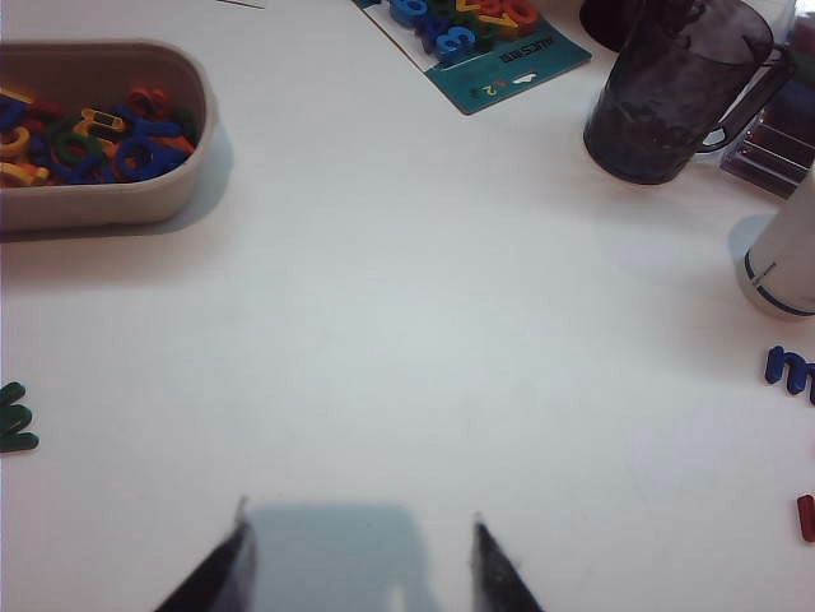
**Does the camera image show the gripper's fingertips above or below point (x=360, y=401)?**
Below.

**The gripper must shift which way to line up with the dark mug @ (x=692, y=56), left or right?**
Right.

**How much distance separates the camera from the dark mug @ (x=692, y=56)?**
318mm.

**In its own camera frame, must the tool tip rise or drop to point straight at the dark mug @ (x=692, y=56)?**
Up.

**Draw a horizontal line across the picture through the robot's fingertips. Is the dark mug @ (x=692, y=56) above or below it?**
Above.

